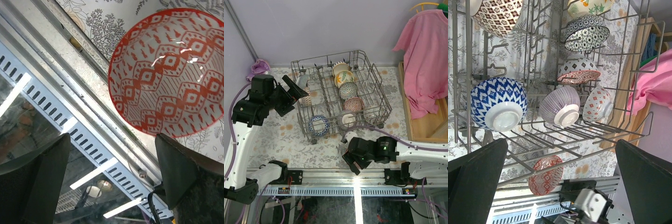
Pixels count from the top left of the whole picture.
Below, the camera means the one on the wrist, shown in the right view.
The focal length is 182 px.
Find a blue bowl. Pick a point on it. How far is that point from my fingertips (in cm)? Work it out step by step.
Where the fingertips would meet: pixel (560, 137), depth ≈ 14.9 cm
Blue bowl: pixel (498, 103), depth ≈ 30.7 cm
Forward = object depth - fingertip depth = 30.7 - 14.9 = 15.8 cm
Right of the fingertips ≈ -10.9 cm
Down from the fingertips ≈ -3.9 cm
Total distance = √(forward² + right² + down²) = √(15.8² + (-10.9)² + (-3.9)²) = 19.6 cm
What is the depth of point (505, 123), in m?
0.33
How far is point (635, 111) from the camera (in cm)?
83.0
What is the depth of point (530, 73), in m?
0.47
